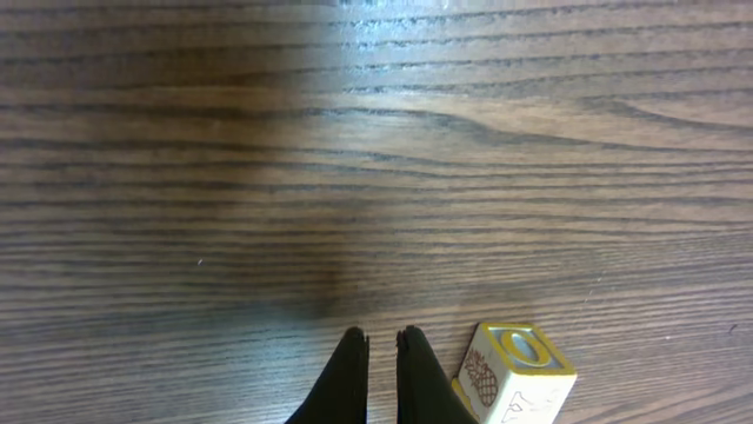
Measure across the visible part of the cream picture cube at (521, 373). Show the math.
Real size ≈ 4.7 cm
Edge pixels: (459, 373), (575, 373)
Apparent size = 575 − 459 = 116 px
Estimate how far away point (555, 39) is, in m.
0.12
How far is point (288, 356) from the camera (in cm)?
14.8
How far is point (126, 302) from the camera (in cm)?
12.5
